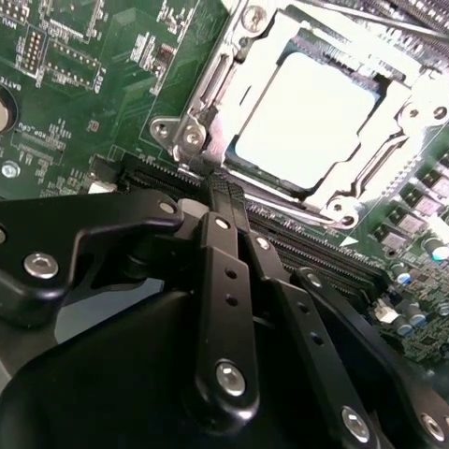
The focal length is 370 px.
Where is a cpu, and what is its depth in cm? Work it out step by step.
Position in the image: (305, 108)
Opposite edges: (276, 176), (340, 70)
Apparent size = √((340 - 276)² + (176 - 70)²) = 124 px
True size ≈ 4.4 cm
Depth = focal length × true size / apparent size = 370 × 4.4 / 124 = 13.1 cm
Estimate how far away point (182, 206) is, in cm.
12.4
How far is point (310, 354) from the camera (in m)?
0.076
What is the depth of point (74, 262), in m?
0.077
